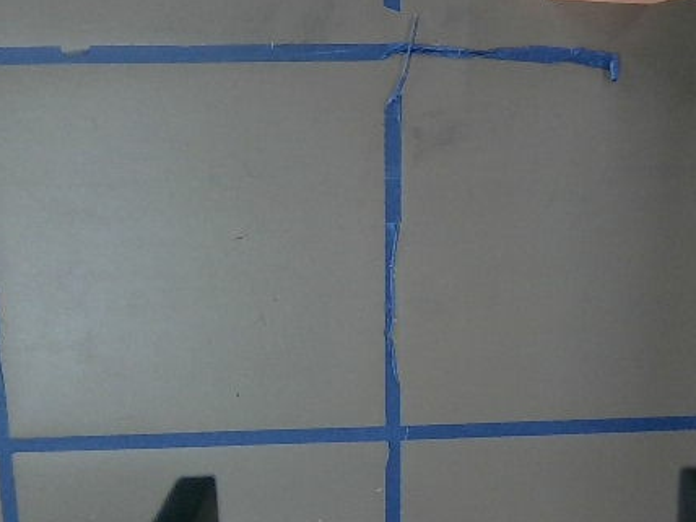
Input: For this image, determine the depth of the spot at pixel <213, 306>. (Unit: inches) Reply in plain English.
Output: From the lens, the spot at pixel <213, 306> is about 18.5in away.
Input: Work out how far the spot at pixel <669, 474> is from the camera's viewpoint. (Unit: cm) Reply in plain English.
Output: The estimated depth of the spot at pixel <669, 474> from the camera is 49.7cm.
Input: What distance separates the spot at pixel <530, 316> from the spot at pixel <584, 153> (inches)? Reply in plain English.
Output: A straight line from the spot at pixel <530, 316> to the spot at pixel <584, 153> would be 4.2in long.
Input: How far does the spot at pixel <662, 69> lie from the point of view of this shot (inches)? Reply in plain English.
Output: The spot at pixel <662, 69> has a depth from the camera of 17.2in.
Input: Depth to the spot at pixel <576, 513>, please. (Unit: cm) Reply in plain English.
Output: The depth of the spot at pixel <576, 513> is 50.3cm.
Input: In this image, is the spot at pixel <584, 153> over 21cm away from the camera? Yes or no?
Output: Yes
